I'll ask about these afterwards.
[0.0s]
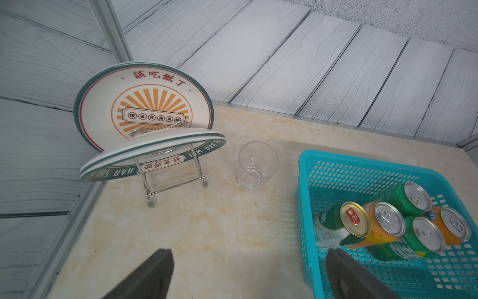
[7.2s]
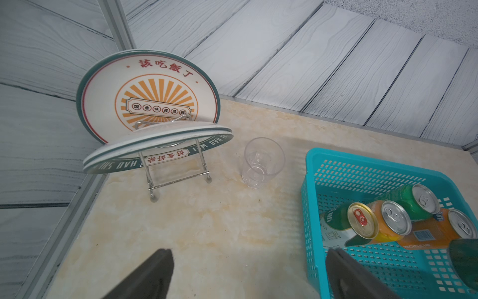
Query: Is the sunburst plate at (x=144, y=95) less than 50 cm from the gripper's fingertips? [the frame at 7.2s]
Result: yep
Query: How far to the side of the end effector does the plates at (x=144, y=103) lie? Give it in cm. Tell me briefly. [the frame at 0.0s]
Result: 15.8 cm left.
